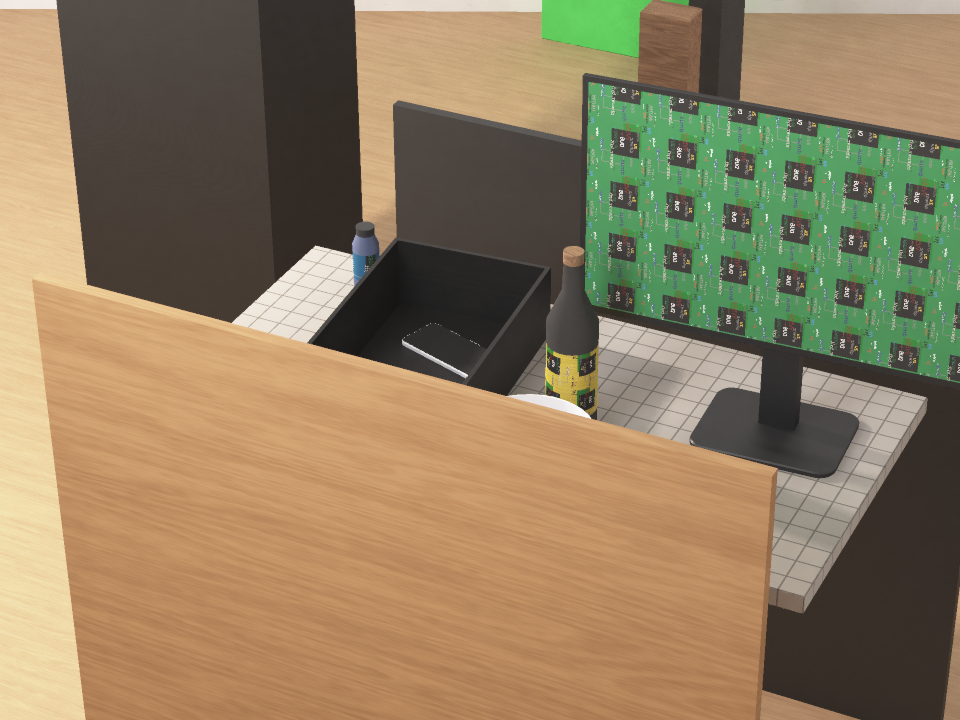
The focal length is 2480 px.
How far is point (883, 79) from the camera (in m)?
6.688
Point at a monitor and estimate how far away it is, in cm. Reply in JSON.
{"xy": [773, 250], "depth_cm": 348.1}
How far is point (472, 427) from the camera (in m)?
3.165
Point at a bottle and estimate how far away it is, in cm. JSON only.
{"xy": [364, 249], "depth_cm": 396.2}
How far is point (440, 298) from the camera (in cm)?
392.3
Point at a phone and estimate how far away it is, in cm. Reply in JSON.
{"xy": [445, 348], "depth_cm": 383.0}
